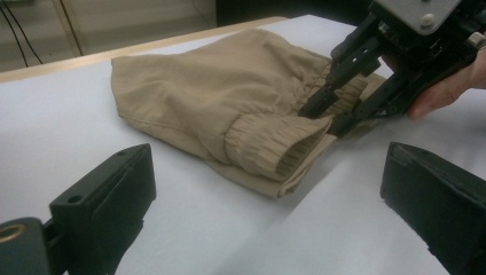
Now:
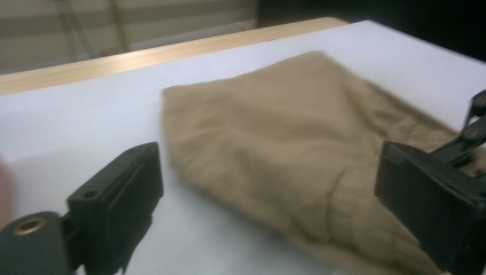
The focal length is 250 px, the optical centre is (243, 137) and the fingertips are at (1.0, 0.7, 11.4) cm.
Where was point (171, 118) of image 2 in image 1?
[119, 79]
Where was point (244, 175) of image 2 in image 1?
[175, 118]
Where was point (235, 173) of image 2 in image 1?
[168, 117]
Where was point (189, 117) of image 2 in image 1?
[136, 78]
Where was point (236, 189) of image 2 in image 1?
[169, 130]
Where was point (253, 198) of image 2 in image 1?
[181, 136]
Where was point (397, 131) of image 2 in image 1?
[311, 74]
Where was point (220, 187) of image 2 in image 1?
[158, 128]
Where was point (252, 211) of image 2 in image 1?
[181, 146]
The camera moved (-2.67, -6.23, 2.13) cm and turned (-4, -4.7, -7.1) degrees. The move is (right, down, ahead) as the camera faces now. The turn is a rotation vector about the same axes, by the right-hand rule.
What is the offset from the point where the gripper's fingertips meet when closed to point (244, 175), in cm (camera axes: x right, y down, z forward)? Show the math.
Match in image 1: (175, 118)
Lens distortion: small
Corrected for the turn = (175, 118) rotated by (4, 4.7, 7.1) degrees = (200, 94)
Parallax in y = 94 - 175 = -81 px
Pixels from centre = 94 - 137 = -43 px
Depth = (focal length × move down - pixels from centre × move ahead) / parallax = (250 × (-6.23) - (-43) × 2.13) / (-81) = (-1557.5 - (-91.59)) / (-81) = -1465.91 / (-81) = 18.1 cm
Right of the camera = (x - centre x) × depth / focal length = (244 - 243) × 18.1 / 250 = 0.1 cm
Down from the camera = (y - centre y) × depth / focal length = (175 - 137) × 18.1 / 250 = 2.8 cm
Offset = (right, down, depth) - fingertips = (0.1, 2.8, 18.1) - (1.0, 0.7, 11.4) = (-0.9, 2.1, 6.7) cm
If I closed now, would that point be between the fingertips? no
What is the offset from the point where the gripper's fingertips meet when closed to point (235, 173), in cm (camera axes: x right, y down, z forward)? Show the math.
Match in image 1: (168, 117)
Lens distortion: small
Corrected for the turn = (168, 117) rotated by (4, 4.7, 7.1) degrees = (193, 92)
Parallax in y = 92 - 173 = -81 px
Pixels from centre = 92 - 137 = -45 px
Depth = (focal length × move down - pixels from centre × move ahead) / parallax = (250 × (-6.23) - (-45) × 2.13) / (-81) = (-1557.5 - (-95.85)) / (-81) = -1461.65 / (-81) = 18.0 cm
Right of the camera = (x - centre x) × depth / focal length = (235 - 243) × 18.0 / 250 = -0.6 cm
Down from the camera = (y - centre y) × depth / focal length = (173 - 137) × 18.0 / 250 = 2.6 cm
Offset = (right, down, depth) - fingertips = (-0.6, 2.6, 18.0) - (1.0, 0.7, 11.4) = (-1.6, 1.9, 6.6) cm
If I closed now, would that point be between the fingertips? no
